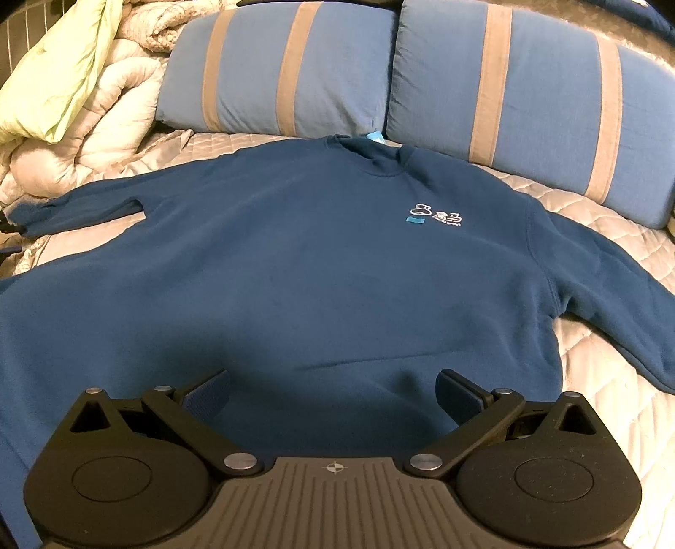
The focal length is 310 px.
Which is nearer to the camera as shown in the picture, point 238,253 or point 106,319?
point 106,319

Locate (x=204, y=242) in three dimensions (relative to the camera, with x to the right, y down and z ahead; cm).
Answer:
(-12.6, -5.2, 28.7)

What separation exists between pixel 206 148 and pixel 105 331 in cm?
53.5

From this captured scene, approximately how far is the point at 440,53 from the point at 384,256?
1.321 feet

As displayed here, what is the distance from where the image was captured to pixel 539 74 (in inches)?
12.87

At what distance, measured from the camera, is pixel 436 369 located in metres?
0.177

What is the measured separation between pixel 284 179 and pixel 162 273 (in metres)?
0.214

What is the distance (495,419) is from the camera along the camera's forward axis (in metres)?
0.070

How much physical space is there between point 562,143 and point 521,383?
0.431 metres

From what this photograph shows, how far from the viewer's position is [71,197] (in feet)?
1.438

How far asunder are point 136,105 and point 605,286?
91.3 centimetres

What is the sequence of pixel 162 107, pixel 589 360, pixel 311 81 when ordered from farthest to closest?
1. pixel 162 107
2. pixel 311 81
3. pixel 589 360

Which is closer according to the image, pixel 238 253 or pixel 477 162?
pixel 238 253

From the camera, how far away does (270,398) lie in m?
0.171

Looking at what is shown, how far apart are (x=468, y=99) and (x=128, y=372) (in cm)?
56.3

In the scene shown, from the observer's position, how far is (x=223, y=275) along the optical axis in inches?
10.39

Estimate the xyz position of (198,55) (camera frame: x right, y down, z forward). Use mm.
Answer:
(-313, -551, 519)

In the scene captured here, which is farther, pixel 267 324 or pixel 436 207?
pixel 436 207

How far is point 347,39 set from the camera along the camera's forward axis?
1.462ft

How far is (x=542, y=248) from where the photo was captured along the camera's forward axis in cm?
27.4

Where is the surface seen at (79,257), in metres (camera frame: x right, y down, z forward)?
(-0.265, -0.040, 0.249)

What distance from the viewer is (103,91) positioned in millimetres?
446

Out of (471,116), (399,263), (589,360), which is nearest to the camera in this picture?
(589,360)
